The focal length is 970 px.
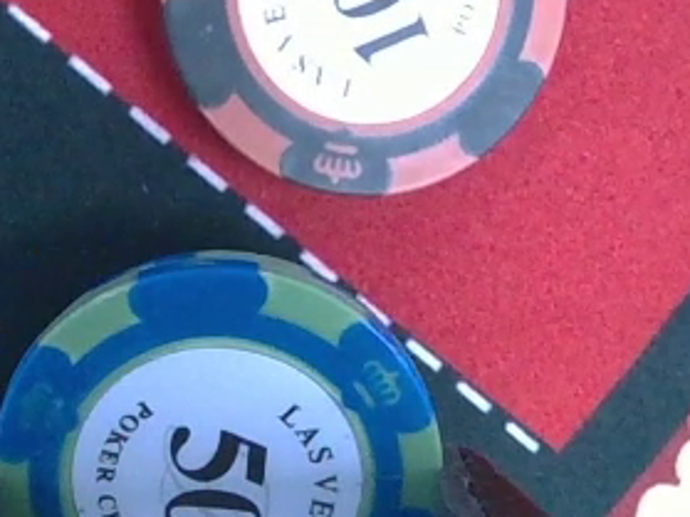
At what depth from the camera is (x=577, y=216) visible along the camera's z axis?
0.108 meters

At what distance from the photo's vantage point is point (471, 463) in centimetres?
9.2

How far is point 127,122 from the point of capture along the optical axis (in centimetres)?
9.3

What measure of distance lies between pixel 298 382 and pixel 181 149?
0.025 metres

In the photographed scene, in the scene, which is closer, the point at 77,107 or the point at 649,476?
the point at 77,107

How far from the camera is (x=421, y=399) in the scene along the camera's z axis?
9.2cm

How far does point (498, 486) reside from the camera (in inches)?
3.45

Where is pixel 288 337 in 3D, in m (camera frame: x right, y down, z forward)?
(-0.005, 0.007, 0.088)

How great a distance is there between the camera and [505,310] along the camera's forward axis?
0.108 meters

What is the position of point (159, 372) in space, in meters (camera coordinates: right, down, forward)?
(-0.017, 0.010, 0.087)

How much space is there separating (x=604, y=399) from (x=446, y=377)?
0.019 meters

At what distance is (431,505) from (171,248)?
0.035 meters

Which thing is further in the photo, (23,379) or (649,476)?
(649,476)

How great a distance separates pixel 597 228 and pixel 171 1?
0.052m

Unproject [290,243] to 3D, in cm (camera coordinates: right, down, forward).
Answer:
(-0.6, -0.2, 10.0)

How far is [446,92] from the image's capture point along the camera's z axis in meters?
0.095

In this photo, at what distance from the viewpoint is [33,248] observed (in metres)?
0.093

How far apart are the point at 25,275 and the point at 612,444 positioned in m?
0.067

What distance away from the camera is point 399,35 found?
3.63 inches
